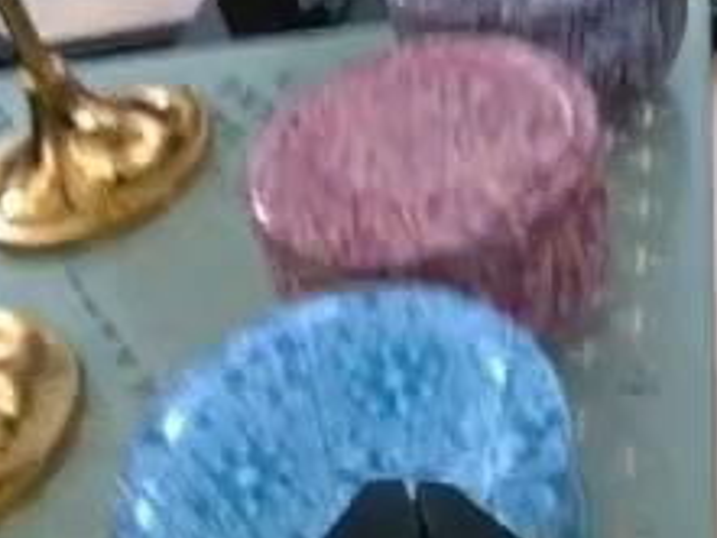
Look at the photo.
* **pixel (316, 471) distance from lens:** 5.3 inches.
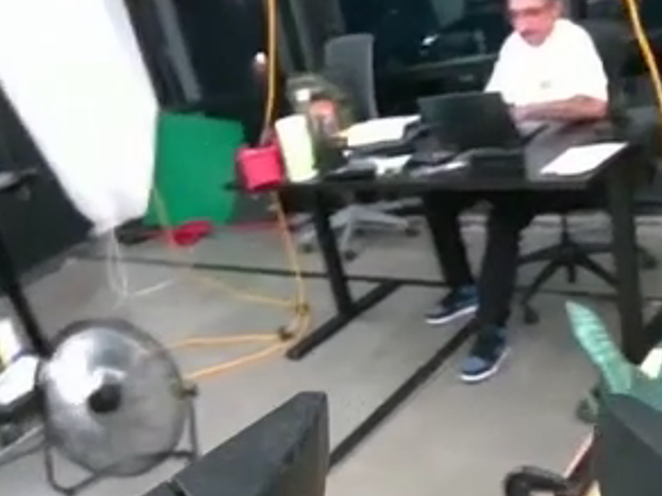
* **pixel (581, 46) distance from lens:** 94.4 inches.
